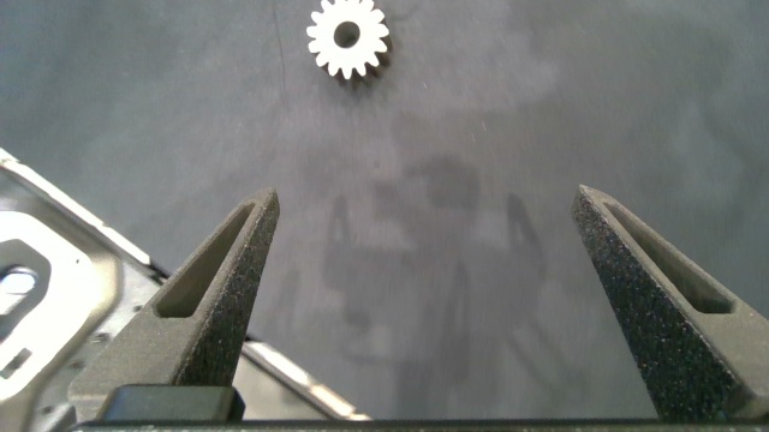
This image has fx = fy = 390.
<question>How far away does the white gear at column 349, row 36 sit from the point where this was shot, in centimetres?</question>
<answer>21.2 cm</answer>
